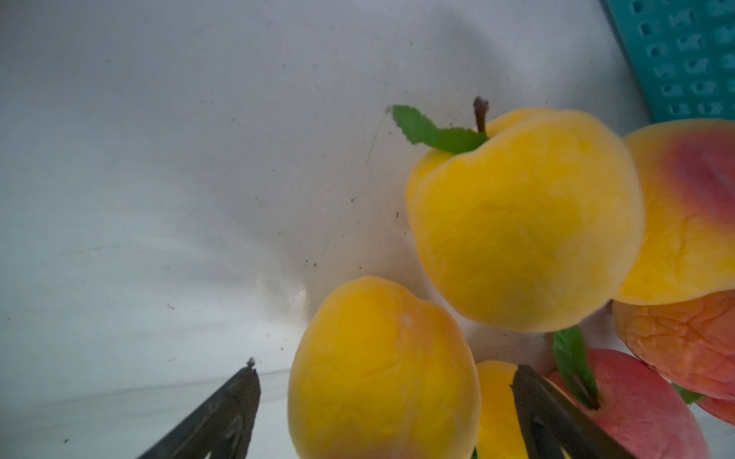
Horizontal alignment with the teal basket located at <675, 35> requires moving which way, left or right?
right
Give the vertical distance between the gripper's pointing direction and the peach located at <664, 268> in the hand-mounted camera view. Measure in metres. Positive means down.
-0.033
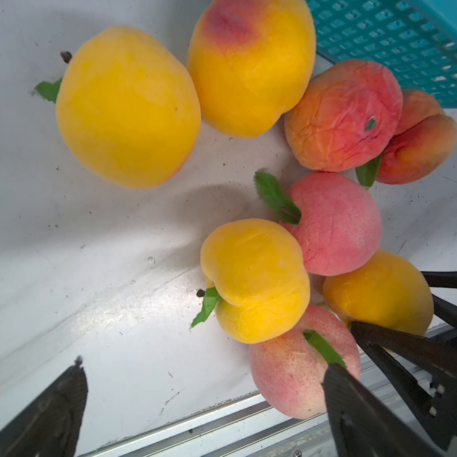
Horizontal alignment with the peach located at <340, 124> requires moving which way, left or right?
right
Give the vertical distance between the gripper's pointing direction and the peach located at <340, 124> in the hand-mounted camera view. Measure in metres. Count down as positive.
-0.070
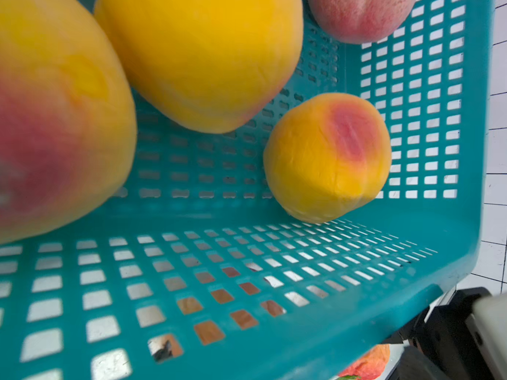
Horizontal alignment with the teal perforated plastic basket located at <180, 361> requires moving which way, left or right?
left
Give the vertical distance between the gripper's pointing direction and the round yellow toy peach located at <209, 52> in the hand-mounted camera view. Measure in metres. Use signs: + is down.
-0.096
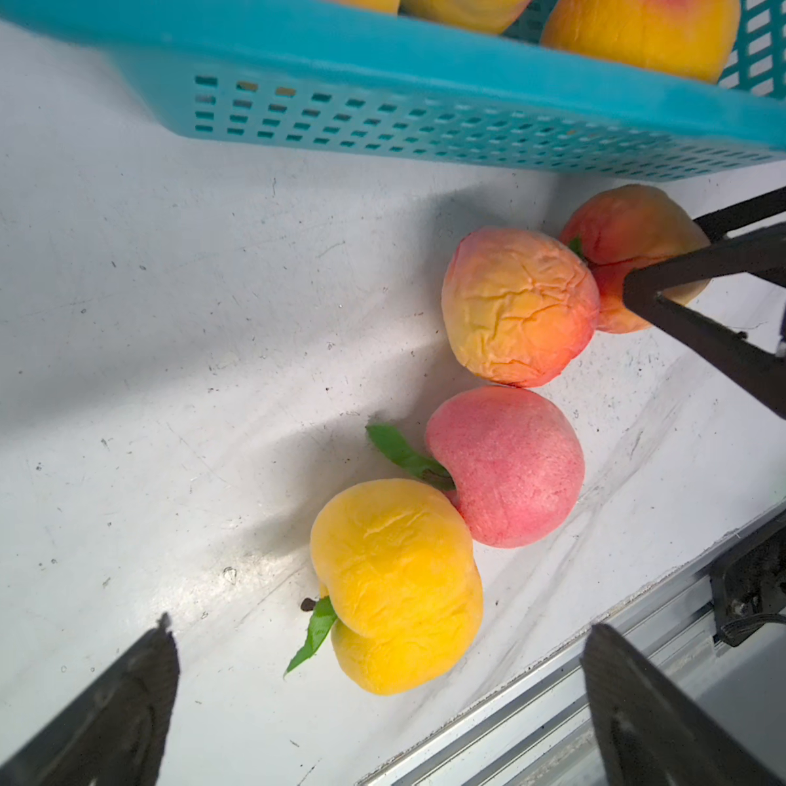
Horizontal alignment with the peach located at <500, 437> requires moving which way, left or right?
right
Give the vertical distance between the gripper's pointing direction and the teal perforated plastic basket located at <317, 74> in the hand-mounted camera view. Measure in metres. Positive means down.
-0.103
